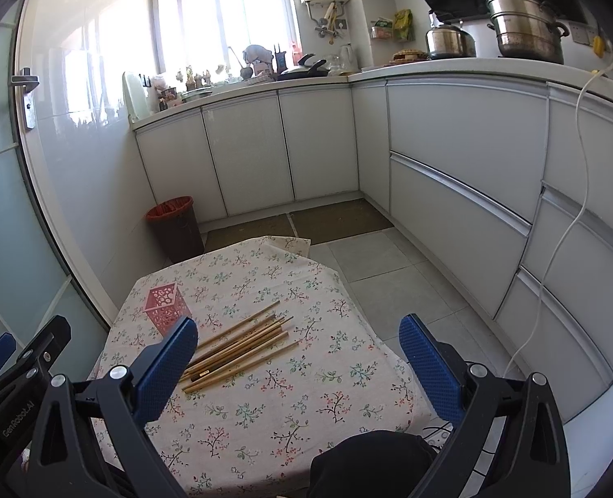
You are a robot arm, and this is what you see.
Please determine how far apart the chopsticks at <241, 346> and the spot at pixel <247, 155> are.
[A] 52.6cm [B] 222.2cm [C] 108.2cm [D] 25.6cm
C
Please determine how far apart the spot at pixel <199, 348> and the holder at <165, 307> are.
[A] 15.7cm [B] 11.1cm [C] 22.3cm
B
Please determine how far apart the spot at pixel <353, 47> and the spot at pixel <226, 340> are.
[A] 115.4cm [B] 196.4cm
B
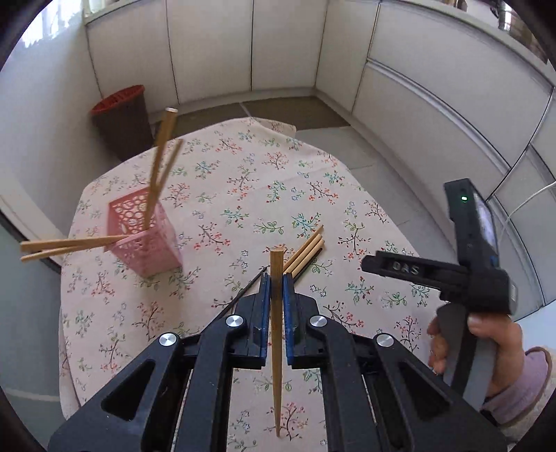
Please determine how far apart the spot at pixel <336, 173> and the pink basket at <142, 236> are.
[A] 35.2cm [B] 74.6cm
A
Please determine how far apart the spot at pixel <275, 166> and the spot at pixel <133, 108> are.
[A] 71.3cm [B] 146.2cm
A
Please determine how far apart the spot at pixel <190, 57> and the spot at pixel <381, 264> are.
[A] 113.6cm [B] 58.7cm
A
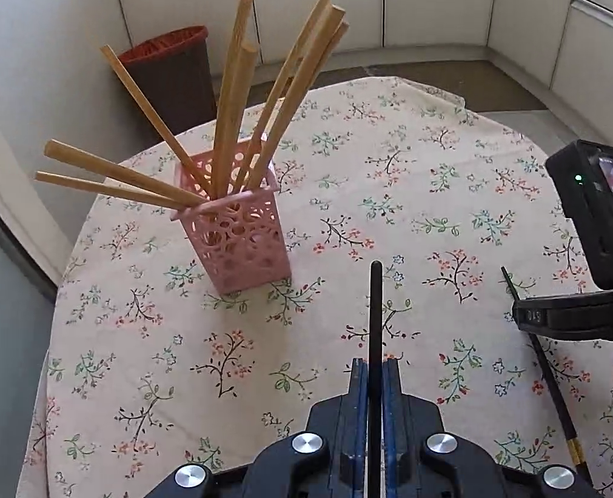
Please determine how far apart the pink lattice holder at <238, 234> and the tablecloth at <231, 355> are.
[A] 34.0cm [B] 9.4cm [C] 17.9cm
B
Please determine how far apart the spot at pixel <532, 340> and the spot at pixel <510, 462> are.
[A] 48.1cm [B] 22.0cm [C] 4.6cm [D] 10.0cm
D
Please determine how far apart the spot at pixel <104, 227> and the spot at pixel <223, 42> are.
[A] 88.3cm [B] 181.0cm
A
